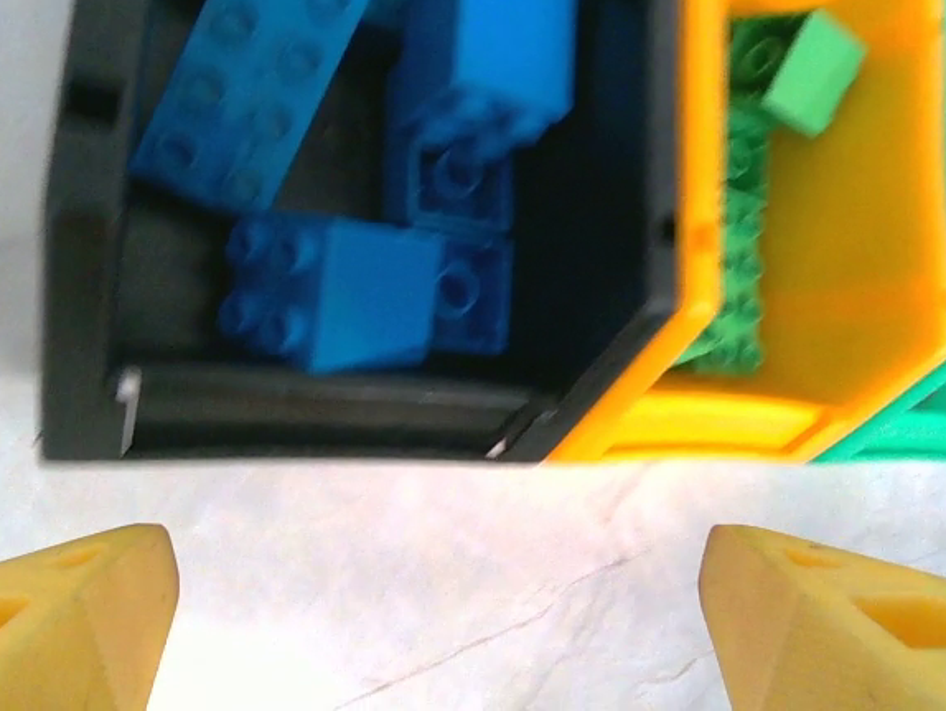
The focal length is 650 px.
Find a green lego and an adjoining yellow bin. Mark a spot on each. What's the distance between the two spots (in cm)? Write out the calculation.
Green lego: at (793, 63), depth ≈ 20.9 cm
Adjoining yellow bin: at (859, 256), depth ≈ 21.4 cm
Difference in the image plane ≈ 6.7 cm
Depth difference = 21.4 - 20.9 = 0.5 cm
Total distance = √(difference in the image plane² + depth difference²) = √(6.7² + 0.5²) = 6.7 cm
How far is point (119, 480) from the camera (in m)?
0.16
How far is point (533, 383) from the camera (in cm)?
16.3
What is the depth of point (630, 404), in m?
0.17
